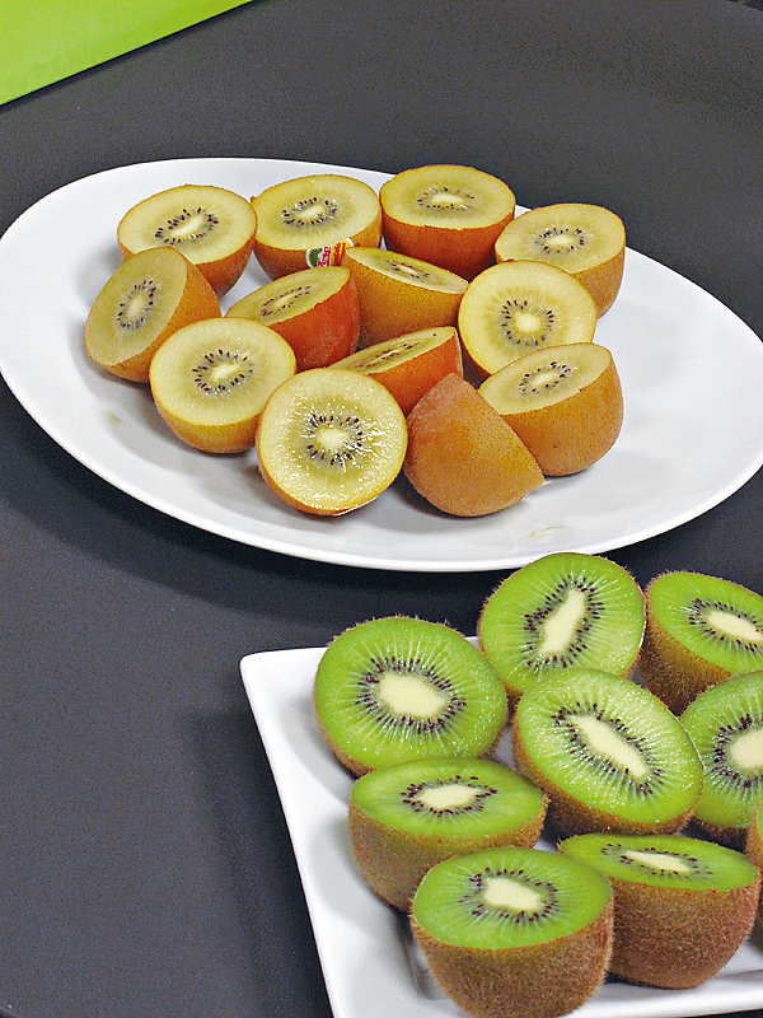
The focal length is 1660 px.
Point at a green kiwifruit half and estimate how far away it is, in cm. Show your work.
Location: (406, 694)
Edge pixels: (314, 689), (505, 699)
Size in pixels = √((505 − 314)² + (699 − 689)²) = 191 px
Actual size ≈ 5.4 cm
Depth = focal length × actual size ÷ size in pixels = 1660 × 5.4 ÷ 191 = 46.9 cm
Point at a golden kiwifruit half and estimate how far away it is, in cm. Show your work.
Location: (331, 440)
Edge pixels: (262, 476), (397, 405)
Size in pixels = √((397 − 262)² + (476 − 405)²) = 153 px
Actual size ≈ 5.3 cm
Depth = focal length × actual size ÷ size in pixels = 1660 × 5.3 ÷ 153 = 57.5 cm
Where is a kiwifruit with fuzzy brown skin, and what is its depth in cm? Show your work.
Location: (435, 817)
Edge pixels: (351, 843), (537, 789)
Size in pixels = √((537 − 351)² + (843 − 789)²) = 194 px
Actual size ≈ 4.9 cm
Depth = focal length × actual size ÷ size in pixels = 1660 × 4.9 ÷ 194 = 41.9 cm
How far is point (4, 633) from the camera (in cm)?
51.5
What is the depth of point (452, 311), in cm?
65.5
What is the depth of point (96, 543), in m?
0.56
